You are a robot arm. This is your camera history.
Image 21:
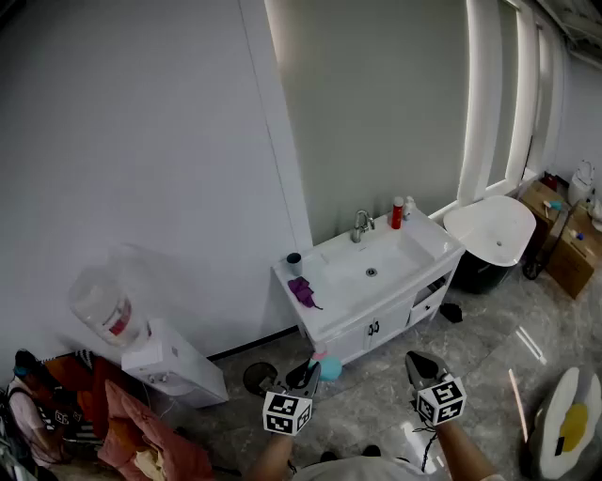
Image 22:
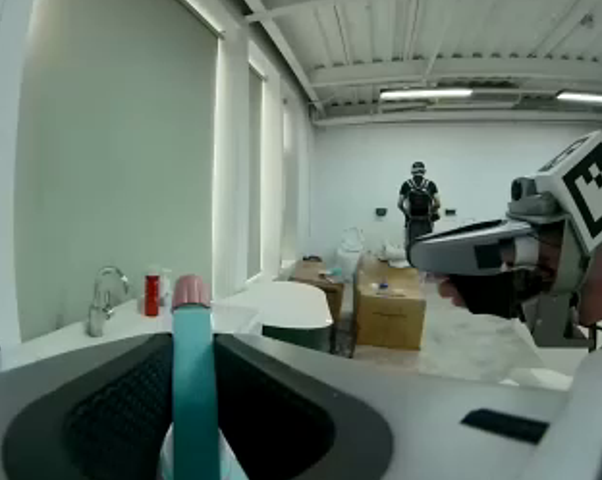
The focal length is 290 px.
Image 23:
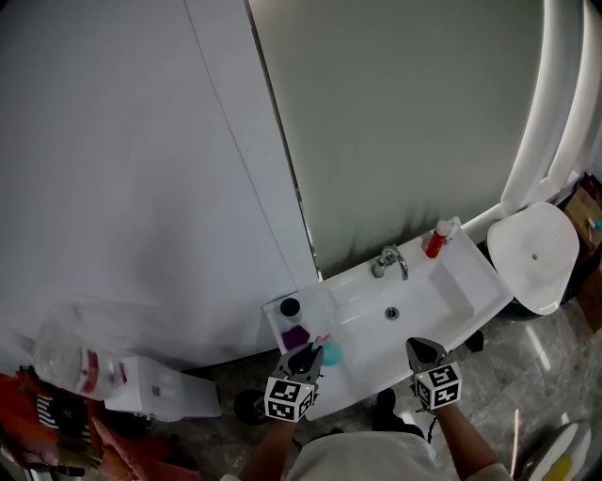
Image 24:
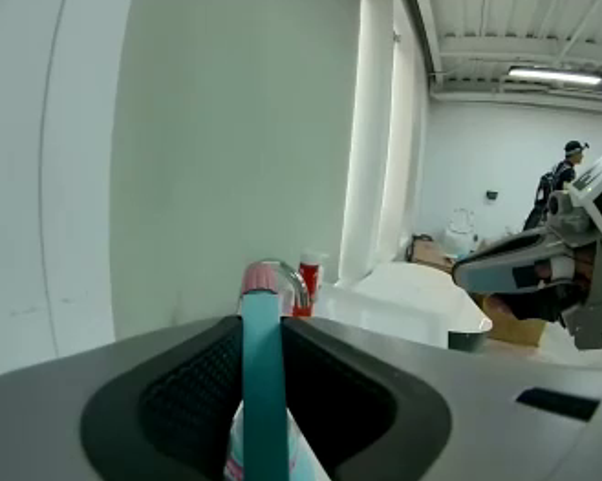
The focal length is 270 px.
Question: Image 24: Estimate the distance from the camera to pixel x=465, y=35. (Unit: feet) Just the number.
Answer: 8.2

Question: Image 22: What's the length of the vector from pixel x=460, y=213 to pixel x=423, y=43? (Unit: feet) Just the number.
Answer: 9.1

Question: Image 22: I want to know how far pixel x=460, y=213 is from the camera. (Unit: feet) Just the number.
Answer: 15.7

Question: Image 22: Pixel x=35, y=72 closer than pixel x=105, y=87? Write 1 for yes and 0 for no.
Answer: 1

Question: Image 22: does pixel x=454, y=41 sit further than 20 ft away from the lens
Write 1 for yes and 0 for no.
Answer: 0

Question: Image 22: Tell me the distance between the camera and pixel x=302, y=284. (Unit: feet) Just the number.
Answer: 8.7

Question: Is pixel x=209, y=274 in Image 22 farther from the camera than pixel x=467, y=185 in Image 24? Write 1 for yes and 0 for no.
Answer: 0

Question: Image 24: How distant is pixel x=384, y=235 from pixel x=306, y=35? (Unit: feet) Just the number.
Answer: 6.7

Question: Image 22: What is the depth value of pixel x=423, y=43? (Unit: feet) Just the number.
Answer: 9.4

